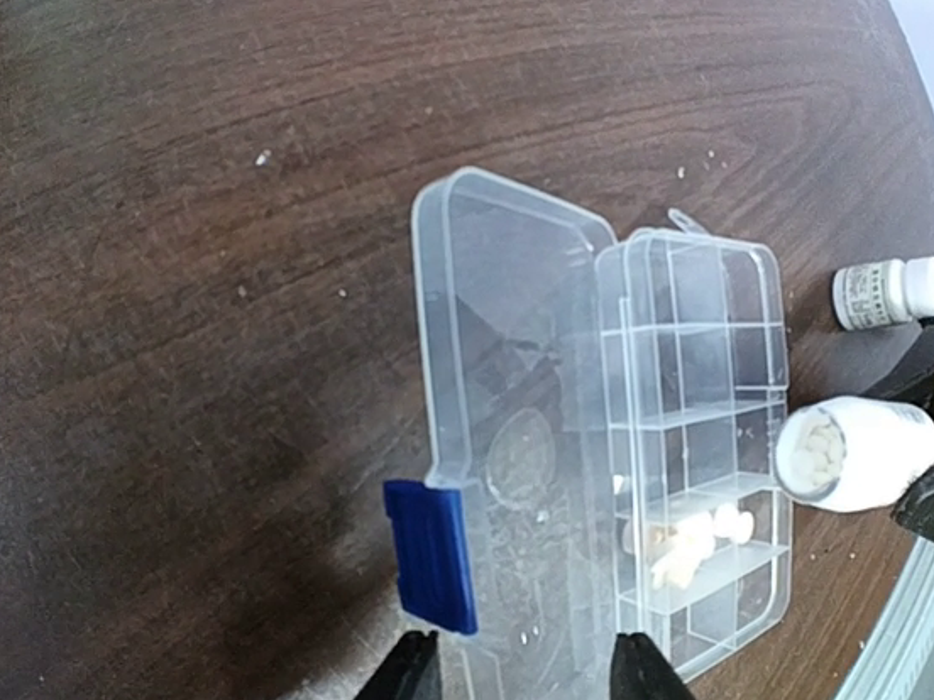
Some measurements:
<question>Which half of the photo would a careless crop have to discard to lose the round white cap at (924,273), left or right?
(A) right (B) left</question>
<answer>(A) right</answer>
<question>Poking the round white cap at (924,273) so it moves toward the image's vertical centre line: right or left side?
(A) right (B) left</question>
<answer>(A) right</answer>
